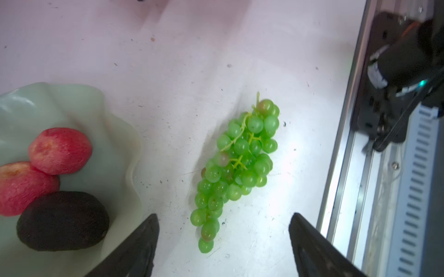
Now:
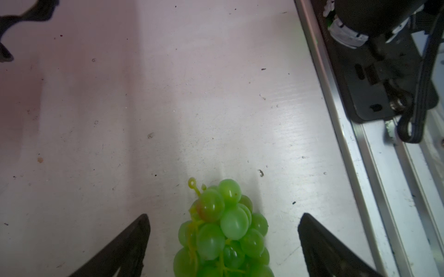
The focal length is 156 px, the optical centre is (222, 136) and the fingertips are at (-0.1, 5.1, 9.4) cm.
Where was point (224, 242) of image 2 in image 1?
[262, 129]
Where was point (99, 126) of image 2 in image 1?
[200, 41]
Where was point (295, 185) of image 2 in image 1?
[301, 141]
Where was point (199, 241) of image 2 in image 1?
[250, 120]
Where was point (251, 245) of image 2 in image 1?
[268, 146]
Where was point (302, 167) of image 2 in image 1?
[310, 134]
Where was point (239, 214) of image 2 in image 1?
[277, 120]
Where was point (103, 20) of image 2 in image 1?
out of view
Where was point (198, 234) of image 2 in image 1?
[251, 119]
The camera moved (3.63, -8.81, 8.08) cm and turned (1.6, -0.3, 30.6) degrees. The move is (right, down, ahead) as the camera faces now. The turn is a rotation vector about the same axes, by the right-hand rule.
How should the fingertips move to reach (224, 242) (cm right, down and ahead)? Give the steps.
Same point in image 1: (262, 129)
Lens distortion: small
With the camera's turn undone = (262, 129) rotated by (-1.6, 0.3, -30.6) degrees = (255, 114)
Parallax in y = 114 - 242 = -128 px
Pixels from centre = 114 - 136 = -22 px
Depth = (focal length * move down - pixels from centre * move ahead) / parallax = (156 * (-8.81) - (-22) * 8.08) / (-128) = (-1374.36 - (-177.76)) / (-128) = -1196.6 / (-128) = 9.3 cm
Right of the camera ≈ 0.2 cm
Down from the camera ≈ 5.9 cm
From the fingertips = (right, down, depth) - fingertips = (0.2, 5.9, 9.3) - (-0.1, 5.1, 9.4) = (0.3, 0.8, -0.1) cm
Would closing now pinch that exact spot? yes
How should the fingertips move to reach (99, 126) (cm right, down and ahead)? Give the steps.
Same point in image 1: (200, 41)
Lens distortion: small, but non-square pixels can throw off triangulation
Depth by eye ≈ 17.4 cm
Right of the camera = (x - centre x) * depth / focal length = (99 - 222) * 17.4 / 156 = -13.7 cm
Down from the camera = (y - centre y) * depth / focal length = (126 - 136) * 17.4 / 156 = -1.1 cm
From the fingertips = (right, down, depth) - fingertips = (-13.7, -1.1, 17.4) - (-0.1, 5.1, 9.4) = (-13.6, -6.2, 8.0) cm
Would closing now pinch that exact spot? no
